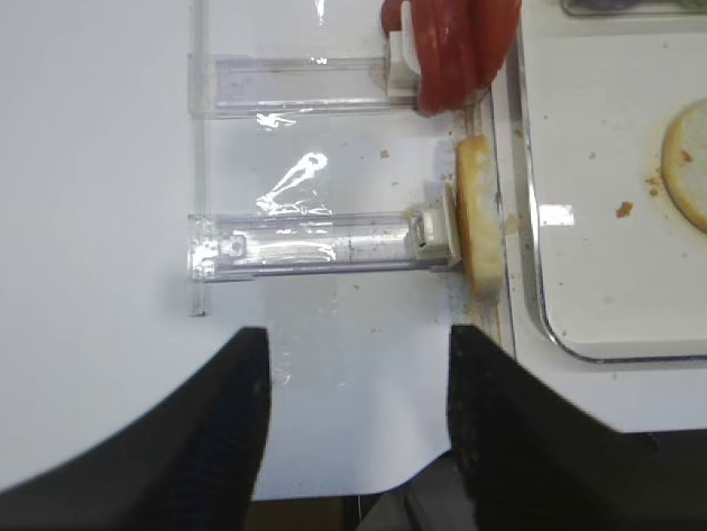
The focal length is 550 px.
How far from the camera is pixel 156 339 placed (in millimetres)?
322

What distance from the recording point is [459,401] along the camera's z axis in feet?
0.36

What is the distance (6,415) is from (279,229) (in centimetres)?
18.4

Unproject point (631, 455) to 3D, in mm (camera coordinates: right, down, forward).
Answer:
(35, 24, 70)

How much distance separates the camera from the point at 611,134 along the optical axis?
1.113ft

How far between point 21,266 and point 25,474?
11.6 centimetres

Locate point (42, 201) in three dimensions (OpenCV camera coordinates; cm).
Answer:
(-18.6, -3.8, 33.1)

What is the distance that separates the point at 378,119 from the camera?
0.34m

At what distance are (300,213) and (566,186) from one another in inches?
6.43

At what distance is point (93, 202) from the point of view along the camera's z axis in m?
0.33

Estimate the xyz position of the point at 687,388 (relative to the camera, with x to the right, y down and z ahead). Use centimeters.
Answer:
(19.3, 7.1, 32.3)

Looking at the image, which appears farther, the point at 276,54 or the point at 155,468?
the point at 276,54

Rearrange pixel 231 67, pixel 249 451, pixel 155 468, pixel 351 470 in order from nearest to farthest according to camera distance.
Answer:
pixel 155 468
pixel 249 451
pixel 351 470
pixel 231 67

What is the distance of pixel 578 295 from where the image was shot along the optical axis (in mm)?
327

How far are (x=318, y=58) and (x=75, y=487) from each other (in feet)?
1.06

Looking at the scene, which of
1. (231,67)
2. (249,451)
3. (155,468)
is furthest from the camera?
(231,67)

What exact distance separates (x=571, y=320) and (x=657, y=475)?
0.909 feet

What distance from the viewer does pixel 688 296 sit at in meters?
0.33

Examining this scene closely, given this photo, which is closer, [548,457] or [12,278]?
[548,457]

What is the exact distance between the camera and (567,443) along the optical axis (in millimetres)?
73

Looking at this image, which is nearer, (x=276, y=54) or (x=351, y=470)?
(x=351, y=470)

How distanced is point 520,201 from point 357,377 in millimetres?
144

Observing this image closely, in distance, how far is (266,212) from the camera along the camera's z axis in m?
0.33
